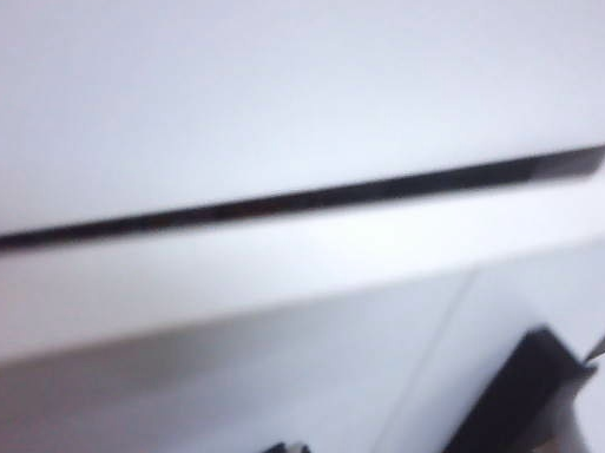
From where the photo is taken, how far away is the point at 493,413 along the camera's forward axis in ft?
0.419

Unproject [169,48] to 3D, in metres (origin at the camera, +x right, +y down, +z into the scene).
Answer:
(-0.014, -0.019, 0.061)

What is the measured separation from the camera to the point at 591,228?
0.099m

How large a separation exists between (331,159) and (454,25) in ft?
0.087

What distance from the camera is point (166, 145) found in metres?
0.068

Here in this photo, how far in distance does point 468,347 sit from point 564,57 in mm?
58

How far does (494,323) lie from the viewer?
104 mm

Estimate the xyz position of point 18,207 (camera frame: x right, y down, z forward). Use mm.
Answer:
(-32, -2, 63)

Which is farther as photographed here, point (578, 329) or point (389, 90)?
point (578, 329)

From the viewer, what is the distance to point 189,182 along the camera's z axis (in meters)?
0.072

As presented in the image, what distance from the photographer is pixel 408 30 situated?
0.243 ft

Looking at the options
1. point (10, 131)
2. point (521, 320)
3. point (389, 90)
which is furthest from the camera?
point (521, 320)

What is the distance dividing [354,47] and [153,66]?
1.03 inches

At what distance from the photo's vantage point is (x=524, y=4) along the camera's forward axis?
3.24 inches

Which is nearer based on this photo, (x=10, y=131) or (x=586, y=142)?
(x=10, y=131)

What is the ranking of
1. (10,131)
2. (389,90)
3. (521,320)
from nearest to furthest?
(10,131), (389,90), (521,320)

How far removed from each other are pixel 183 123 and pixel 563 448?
0.208 m

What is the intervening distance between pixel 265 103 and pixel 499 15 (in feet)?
0.131

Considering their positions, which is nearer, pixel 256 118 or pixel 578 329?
pixel 256 118

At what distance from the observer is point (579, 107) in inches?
4.19

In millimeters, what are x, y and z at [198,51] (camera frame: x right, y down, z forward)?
(-12, -20, 62)

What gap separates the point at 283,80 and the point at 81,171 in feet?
0.088

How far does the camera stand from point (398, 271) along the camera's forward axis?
7.9 cm
